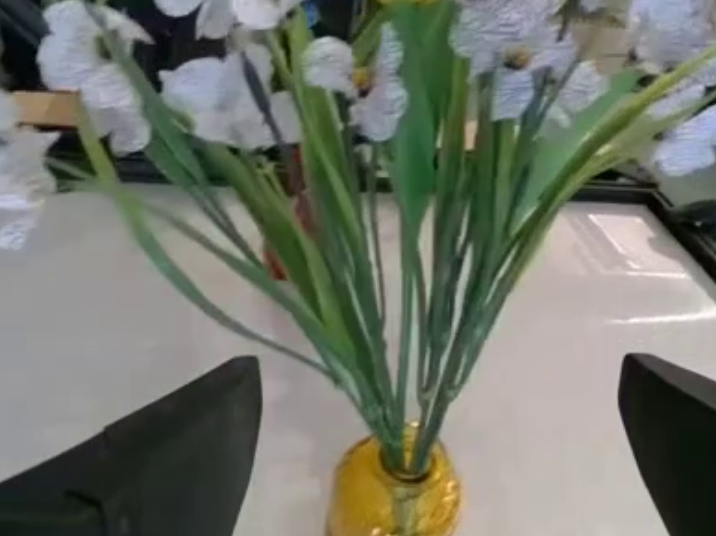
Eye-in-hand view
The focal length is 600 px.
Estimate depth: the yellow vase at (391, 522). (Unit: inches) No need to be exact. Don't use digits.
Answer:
Ten inches
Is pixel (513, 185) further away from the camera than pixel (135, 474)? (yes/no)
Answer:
Yes
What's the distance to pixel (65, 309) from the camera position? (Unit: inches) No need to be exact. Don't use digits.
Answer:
Seventeen inches
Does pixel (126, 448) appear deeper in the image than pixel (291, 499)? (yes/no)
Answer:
No
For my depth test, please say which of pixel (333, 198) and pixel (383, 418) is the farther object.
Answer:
Pixel (383, 418)
